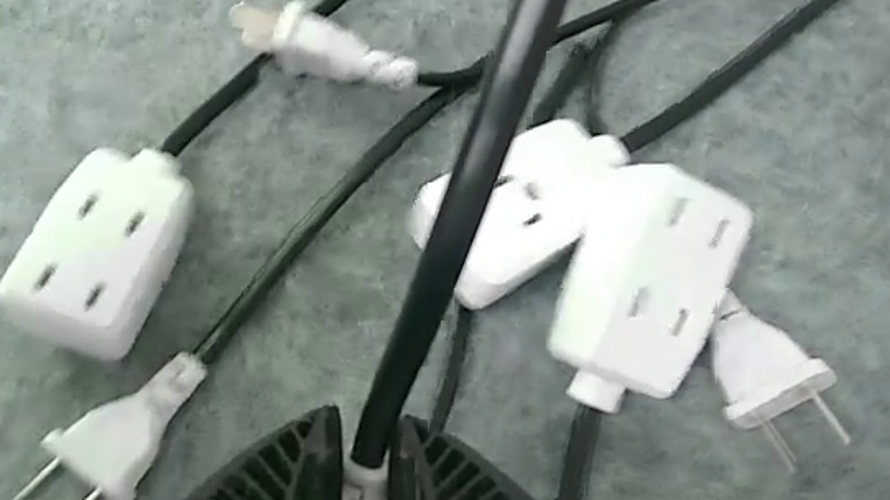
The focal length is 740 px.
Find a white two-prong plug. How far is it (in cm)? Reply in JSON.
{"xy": [765, 372], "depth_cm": 17.2}
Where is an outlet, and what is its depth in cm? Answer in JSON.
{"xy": [542, 199], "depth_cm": 18.0}
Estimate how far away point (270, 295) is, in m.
0.205
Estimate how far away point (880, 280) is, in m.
0.191
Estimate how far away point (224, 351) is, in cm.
20.0
